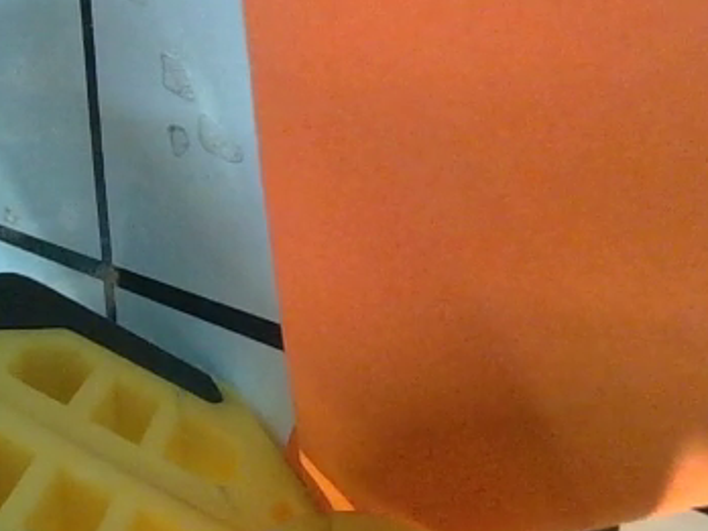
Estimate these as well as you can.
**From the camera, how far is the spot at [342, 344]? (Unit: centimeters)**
Roughly 10 cm.

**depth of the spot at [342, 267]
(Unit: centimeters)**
Roughly 10 cm.

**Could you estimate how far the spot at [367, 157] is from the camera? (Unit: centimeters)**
Roughly 9 cm.

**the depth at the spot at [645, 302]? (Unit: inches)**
Roughly 3 in.

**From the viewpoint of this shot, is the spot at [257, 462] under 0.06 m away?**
No.

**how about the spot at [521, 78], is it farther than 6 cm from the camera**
Yes.

